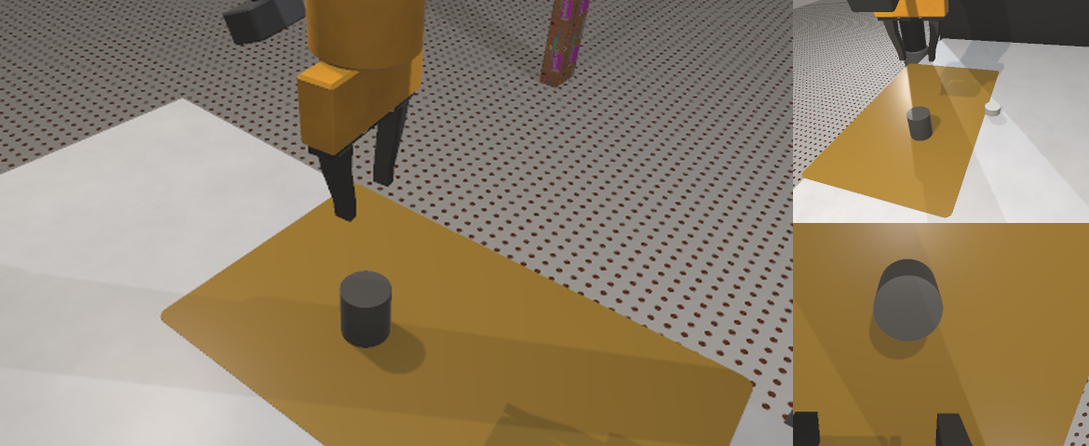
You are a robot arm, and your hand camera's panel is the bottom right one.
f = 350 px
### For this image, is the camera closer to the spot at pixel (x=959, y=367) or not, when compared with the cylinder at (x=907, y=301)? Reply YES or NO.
NO

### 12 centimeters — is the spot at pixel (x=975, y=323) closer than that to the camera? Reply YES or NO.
NO

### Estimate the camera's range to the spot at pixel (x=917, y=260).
~0.266 meters

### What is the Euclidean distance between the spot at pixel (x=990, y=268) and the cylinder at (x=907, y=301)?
~0.085 meters

